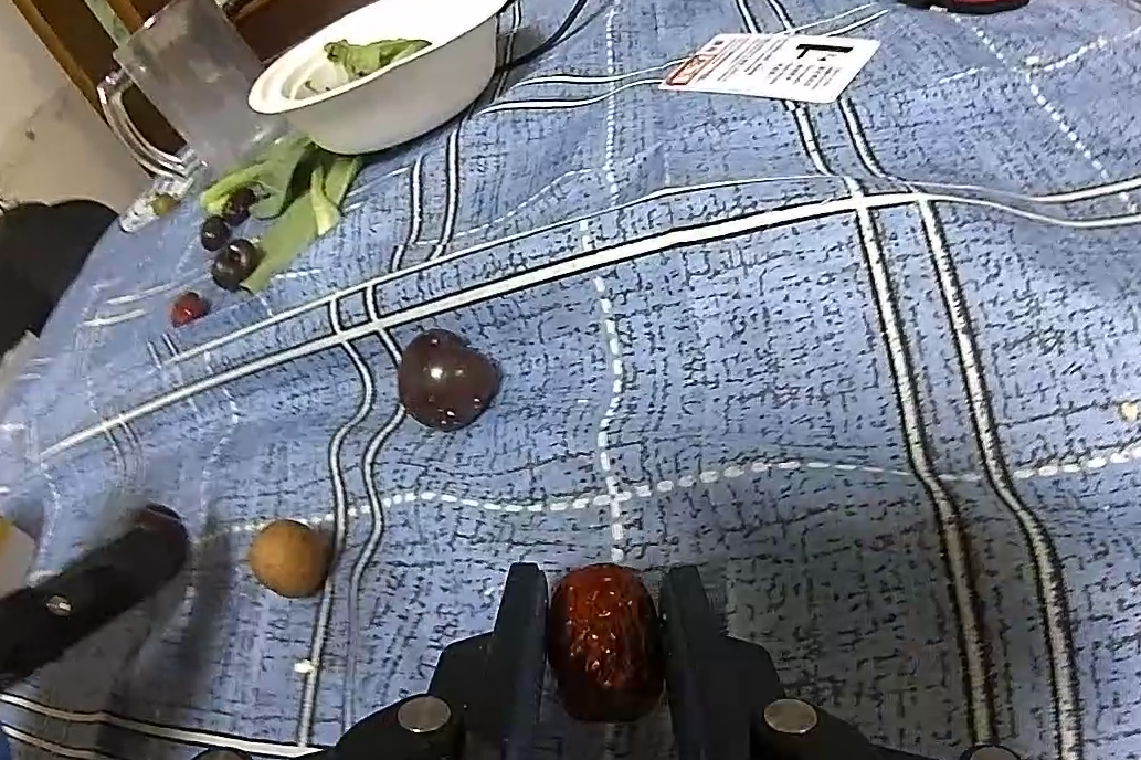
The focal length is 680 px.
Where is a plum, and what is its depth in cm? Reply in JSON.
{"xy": [448, 378], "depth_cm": 17.7}
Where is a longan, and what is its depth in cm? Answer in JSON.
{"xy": [288, 555], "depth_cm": 16.2}
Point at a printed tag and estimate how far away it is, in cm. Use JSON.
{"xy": [772, 66], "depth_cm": 24.3}
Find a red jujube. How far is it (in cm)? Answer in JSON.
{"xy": [606, 657], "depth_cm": 10.9}
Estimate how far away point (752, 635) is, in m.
0.121
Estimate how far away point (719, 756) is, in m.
0.073
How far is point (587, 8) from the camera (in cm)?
36.1
